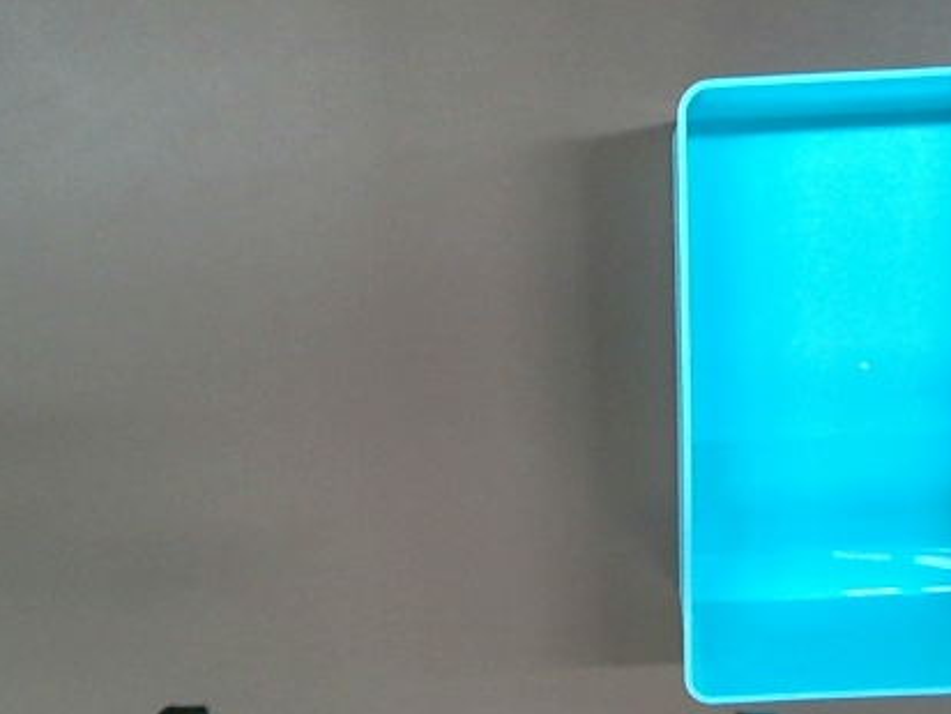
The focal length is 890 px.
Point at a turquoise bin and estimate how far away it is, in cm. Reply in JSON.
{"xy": [931, 259], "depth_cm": 52.2}
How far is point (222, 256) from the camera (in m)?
0.533
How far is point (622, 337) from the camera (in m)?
0.538
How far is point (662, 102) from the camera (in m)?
0.506
